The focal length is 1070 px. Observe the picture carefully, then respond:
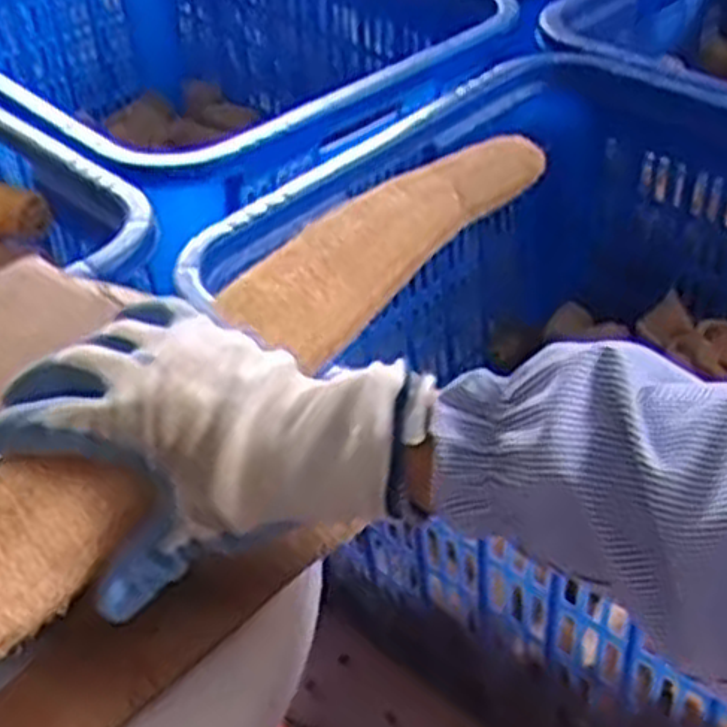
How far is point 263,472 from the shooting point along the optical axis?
433mm

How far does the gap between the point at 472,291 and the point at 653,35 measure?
595 millimetres

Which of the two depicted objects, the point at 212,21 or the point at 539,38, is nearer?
the point at 539,38

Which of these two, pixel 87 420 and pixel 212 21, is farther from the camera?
pixel 212 21

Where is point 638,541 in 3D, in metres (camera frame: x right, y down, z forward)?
(0.100, 0.065, 0.383)

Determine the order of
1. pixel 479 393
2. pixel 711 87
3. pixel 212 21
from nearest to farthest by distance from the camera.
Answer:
pixel 479 393
pixel 711 87
pixel 212 21

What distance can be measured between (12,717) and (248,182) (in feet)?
2.425

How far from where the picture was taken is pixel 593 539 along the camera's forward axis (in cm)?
39.3

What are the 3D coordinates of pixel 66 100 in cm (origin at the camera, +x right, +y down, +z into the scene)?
(-51.5, -45.6, 189.1)

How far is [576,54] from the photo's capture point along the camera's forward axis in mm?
1204

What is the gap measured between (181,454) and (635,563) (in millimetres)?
185

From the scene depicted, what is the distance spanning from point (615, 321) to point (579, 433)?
0.938 m

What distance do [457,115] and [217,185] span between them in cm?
26.7

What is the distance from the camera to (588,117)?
1205mm

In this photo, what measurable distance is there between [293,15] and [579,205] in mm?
663

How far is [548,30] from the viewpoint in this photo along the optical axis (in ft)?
4.224

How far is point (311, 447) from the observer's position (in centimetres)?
43.1

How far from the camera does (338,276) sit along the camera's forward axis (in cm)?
56.4

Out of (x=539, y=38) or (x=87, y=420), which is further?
(x=539, y=38)

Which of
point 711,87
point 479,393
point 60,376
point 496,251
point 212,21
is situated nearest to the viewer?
point 479,393

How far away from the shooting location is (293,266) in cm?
56.0

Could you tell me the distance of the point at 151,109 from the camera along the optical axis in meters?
1.746

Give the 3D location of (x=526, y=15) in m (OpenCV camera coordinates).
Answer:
(0.203, -0.432, 1.335)
